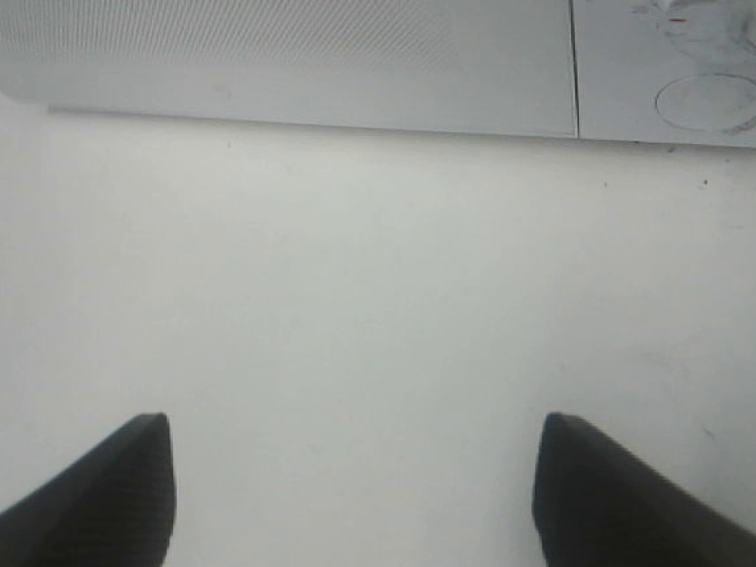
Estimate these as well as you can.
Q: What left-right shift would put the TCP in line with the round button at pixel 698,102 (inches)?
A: Right 5.1 in.
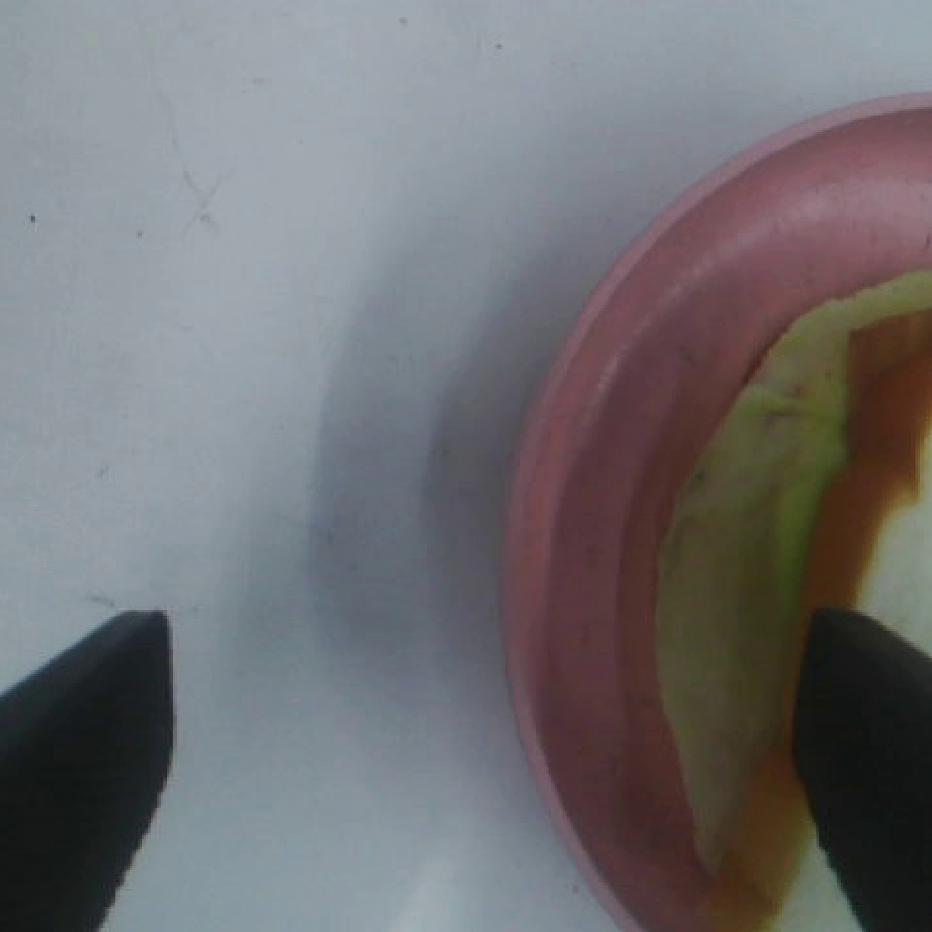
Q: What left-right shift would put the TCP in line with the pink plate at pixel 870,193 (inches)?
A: Right 3.5 in.
